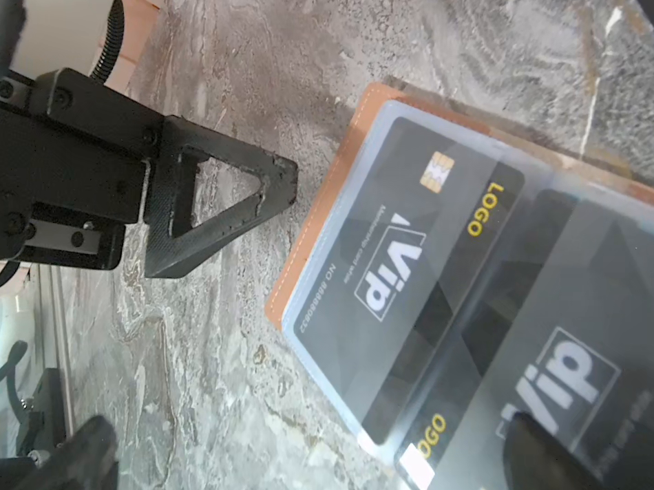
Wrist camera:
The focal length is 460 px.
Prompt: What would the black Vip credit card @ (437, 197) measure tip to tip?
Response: About 86 mm.

